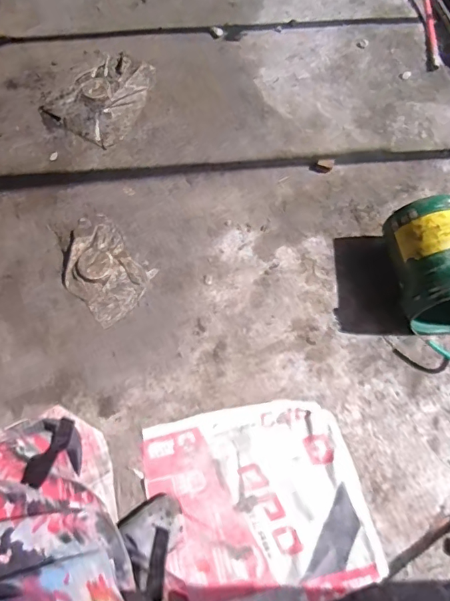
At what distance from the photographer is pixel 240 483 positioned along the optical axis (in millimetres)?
1235

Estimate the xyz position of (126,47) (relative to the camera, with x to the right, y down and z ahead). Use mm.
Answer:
(-430, -1110, 1752)

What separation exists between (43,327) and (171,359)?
0.418m

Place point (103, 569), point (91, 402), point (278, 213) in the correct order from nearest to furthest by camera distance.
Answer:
point (103, 569) < point (91, 402) < point (278, 213)

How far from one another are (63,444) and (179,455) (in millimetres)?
646

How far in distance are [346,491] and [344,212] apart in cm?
85.2

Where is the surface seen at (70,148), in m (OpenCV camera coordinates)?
(-0.601, -0.591, 1.576)

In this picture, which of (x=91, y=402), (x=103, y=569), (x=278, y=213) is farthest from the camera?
(x=278, y=213)

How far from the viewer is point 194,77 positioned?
5.640ft

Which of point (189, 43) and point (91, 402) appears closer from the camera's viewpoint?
point (91, 402)

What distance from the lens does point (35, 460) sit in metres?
0.594

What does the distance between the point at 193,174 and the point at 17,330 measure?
80.6cm

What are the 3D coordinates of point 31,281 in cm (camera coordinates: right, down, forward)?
(-64.7, -6.2, 139.2)

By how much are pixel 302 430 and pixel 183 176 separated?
3.012 ft

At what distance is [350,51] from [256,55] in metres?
0.394

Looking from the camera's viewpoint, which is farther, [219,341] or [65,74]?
[65,74]

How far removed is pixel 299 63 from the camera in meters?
1.775

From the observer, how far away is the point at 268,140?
162.7cm

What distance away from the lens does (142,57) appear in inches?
67.81

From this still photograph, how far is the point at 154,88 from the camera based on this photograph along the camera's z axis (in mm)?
1692

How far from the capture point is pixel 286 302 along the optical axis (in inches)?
56.36

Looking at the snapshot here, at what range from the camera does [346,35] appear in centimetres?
181.9

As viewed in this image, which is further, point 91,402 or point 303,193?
point 303,193
